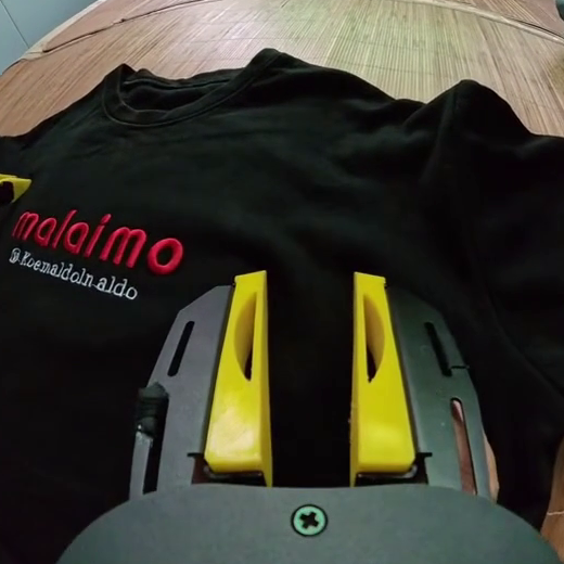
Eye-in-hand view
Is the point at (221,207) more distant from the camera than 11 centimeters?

Yes

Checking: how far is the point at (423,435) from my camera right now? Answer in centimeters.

6.0 centimeters

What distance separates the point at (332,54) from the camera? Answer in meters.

0.315 meters

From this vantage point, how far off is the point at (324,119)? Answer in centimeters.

25.1 centimeters

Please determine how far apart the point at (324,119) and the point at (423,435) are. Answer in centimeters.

26.3 centimeters

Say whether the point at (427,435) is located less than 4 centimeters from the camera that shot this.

No

